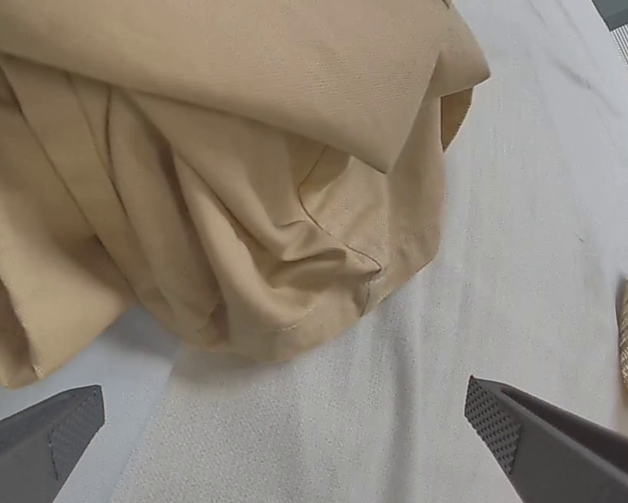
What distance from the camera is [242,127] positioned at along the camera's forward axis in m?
0.089

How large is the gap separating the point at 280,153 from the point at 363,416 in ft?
0.495

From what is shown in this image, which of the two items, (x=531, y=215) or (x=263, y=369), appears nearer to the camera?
(x=263, y=369)

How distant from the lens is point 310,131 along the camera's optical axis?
95 millimetres

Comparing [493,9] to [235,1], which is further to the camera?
[493,9]

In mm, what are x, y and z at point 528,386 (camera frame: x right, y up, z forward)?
(187, -121, 321)

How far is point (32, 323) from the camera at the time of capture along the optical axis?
0.261ft

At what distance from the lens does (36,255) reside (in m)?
0.082

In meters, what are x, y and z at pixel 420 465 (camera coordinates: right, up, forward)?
(0.066, -0.131, 0.227)

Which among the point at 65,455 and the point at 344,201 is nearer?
the point at 65,455

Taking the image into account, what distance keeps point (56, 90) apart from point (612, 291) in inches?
26.27

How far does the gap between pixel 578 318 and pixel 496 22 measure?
1.112 feet

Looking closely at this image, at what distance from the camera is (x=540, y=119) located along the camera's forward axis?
0.393 meters

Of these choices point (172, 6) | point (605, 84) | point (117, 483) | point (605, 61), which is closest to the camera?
point (172, 6)

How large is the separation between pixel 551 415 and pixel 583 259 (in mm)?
452

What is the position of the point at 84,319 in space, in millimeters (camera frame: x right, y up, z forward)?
(-61, -20, 95)

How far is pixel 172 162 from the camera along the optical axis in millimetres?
89

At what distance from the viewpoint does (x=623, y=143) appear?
734mm

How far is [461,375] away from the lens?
257 millimetres

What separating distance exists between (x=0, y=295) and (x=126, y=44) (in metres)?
0.079

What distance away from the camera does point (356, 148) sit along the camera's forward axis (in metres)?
0.112

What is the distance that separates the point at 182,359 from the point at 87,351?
3.8 cm

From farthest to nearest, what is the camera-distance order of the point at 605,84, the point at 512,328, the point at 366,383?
the point at 605,84
the point at 512,328
the point at 366,383
